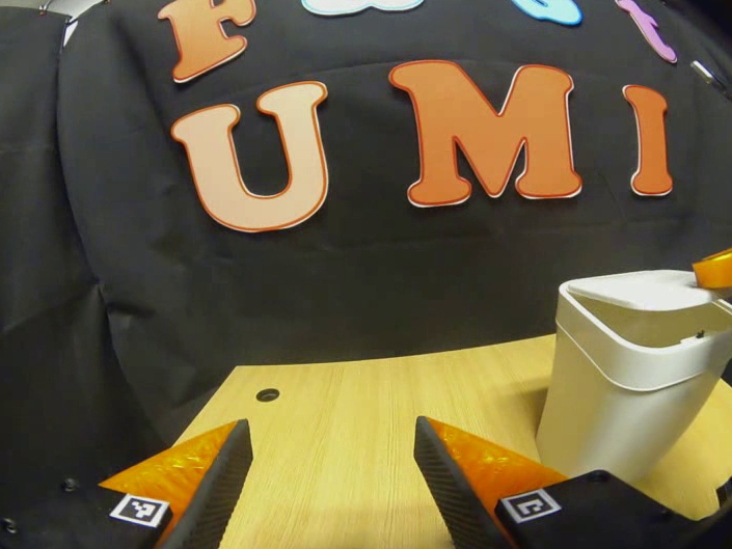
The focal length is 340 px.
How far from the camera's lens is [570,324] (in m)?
0.289

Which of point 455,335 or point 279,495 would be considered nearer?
point 279,495

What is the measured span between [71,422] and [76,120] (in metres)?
0.651

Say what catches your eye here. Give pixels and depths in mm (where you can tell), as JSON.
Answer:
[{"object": "white bin", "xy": [634, 374]}, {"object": "wooden table", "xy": [339, 410], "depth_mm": 527}]

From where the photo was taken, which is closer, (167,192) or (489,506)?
(489,506)

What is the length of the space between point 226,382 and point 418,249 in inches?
19.45

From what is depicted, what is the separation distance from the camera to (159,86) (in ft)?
1.567

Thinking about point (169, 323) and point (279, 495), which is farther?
point (169, 323)

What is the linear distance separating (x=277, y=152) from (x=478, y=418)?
0.609 meters

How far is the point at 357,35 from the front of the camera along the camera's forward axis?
0.457 m

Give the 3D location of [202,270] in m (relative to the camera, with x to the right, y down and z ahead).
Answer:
(-0.311, -0.011, 0.583)

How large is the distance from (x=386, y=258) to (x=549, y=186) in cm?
35.4

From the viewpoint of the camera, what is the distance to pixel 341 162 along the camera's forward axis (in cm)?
53.7

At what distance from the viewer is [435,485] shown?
0.106 meters

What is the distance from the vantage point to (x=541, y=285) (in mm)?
614

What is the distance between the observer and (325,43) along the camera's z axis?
0.464m

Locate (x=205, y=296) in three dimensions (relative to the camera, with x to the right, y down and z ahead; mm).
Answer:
(-314, 48, 596)

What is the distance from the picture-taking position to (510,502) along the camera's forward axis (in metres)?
0.068
